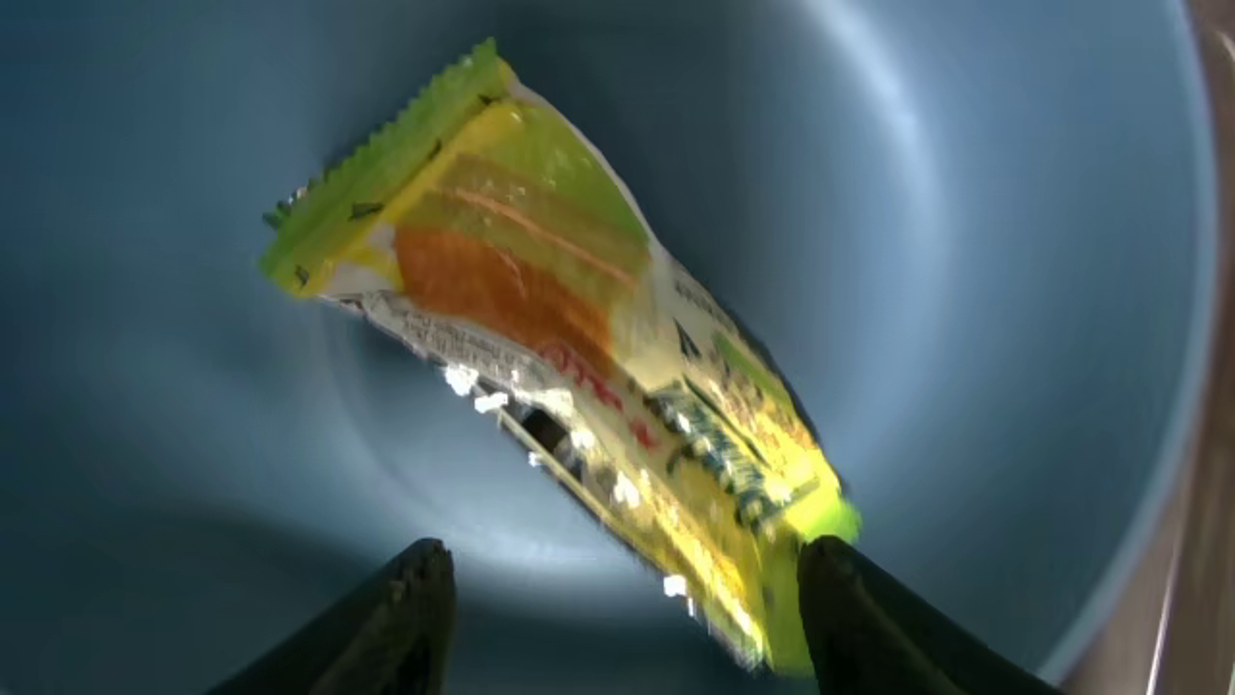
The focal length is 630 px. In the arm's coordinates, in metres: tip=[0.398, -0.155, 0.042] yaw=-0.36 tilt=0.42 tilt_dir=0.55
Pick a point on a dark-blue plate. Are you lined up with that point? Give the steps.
Dark-blue plate: pixel (1004, 230)
Spot straight below the gripper: (562, 473)
Error right in the image ≈ 0.088 m
Error up in the image ≈ 0.055 m
Image right, in the arm's axes = (cos(yaw), sin(yaw)) = (cos(-0.36), sin(-0.36)) = (0.936, -0.352)
Image up, in the arm's axes = (-sin(yaw), cos(yaw)) = (0.352, 0.936)
Move = error right × image right + error up × image up = 0.088 × (0.936, -0.352) + 0.055 × (0.352, 0.936) = (0.102, 0.021) m
Goal = tip + move = (0.398, -0.155) + (0.102, 0.021) = (0.500, -0.134) m
Length of the move = √(0.102² + 0.021²) = 0.104 m
Lined up (within 0.02 m)? 0.104 ≥ 0.02, so no
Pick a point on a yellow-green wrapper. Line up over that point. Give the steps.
Yellow-green wrapper: pixel (577, 367)
Spot straight below the gripper: (562, 473)
Error right in the image ≈ -0.002 m
Error up in the image ≈ 0.028 m
Image right, in the arm's axes = (cos(yaw), sin(yaw)) = (cos(-0.36), sin(-0.36)) = (0.936, -0.352)
Image up, in the arm's axes = (-sin(yaw), cos(yaw)) = (0.352, 0.936)
Move = error right × image right + error up × image up = -0.002 × (0.936, -0.352) + 0.028 × (0.352, 0.936) = (0.008, 0.027) m
Goal = tip + move = (0.398, -0.155) + (0.008, 0.027) = (0.406, -0.128) m
Length of the move = √(0.008² + 0.027²) = 0.028 m
Lined up already (within 0.02 m)? 0.028 ≥ 0.02, so no
